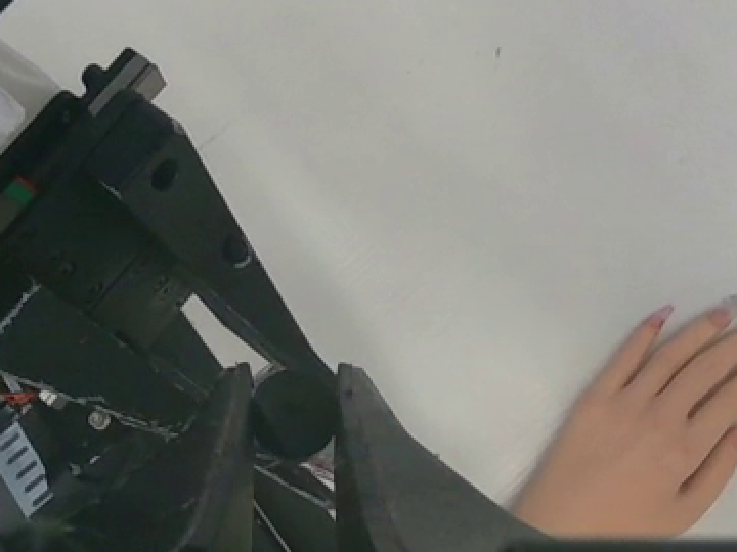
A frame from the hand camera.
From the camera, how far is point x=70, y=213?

It's 7.0 in away.

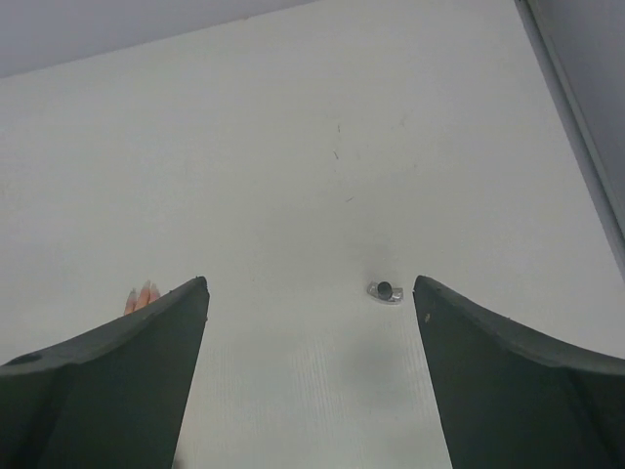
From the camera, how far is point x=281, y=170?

It's 20.9 in away.

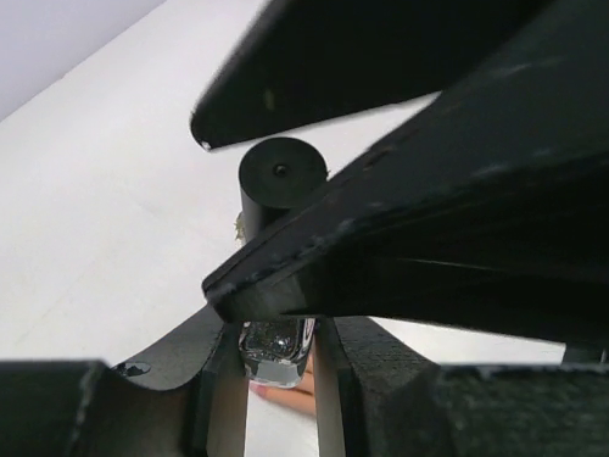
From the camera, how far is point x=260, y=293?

It's 3.2 in away.

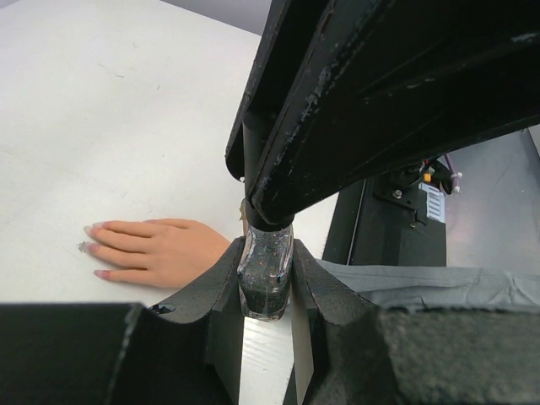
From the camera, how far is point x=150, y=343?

It's 1.6 in away.

